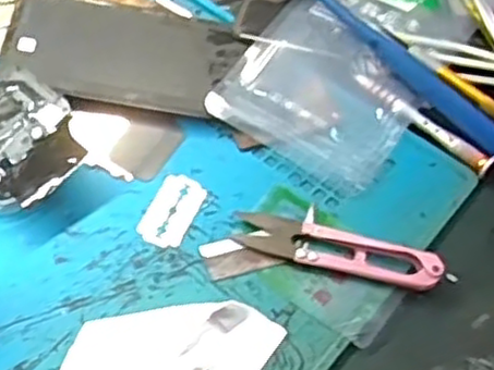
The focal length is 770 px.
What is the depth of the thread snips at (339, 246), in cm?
37.6
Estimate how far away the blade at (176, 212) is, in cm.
39.1
